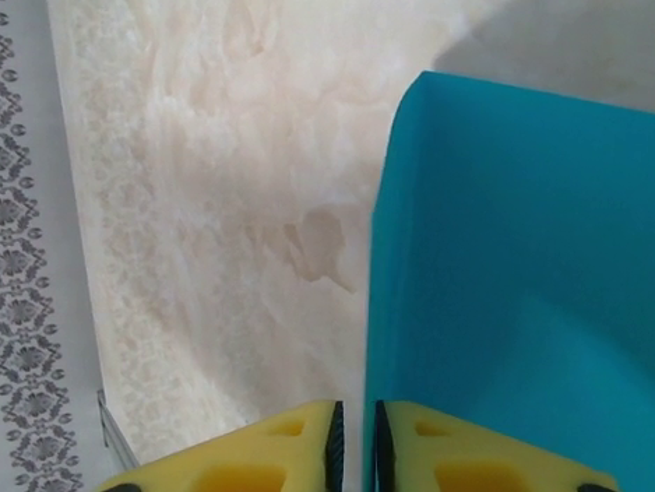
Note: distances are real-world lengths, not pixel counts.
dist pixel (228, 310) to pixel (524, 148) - 20 cm
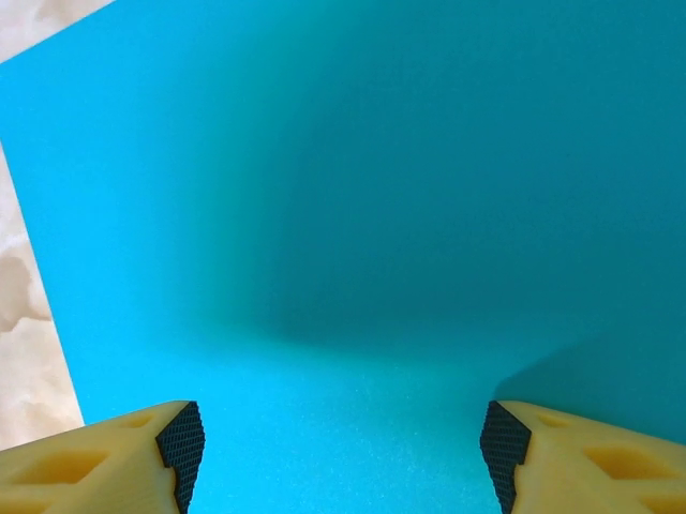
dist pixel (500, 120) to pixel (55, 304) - 15 cm
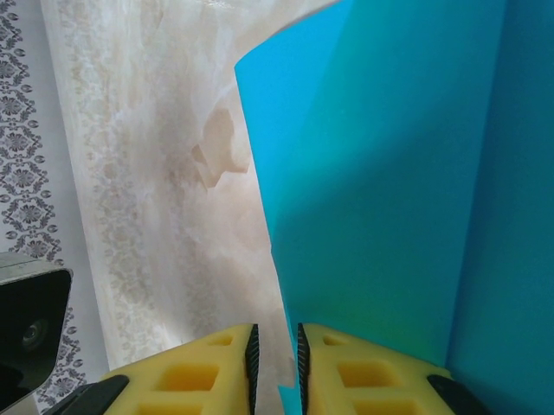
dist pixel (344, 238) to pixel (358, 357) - 3 cm
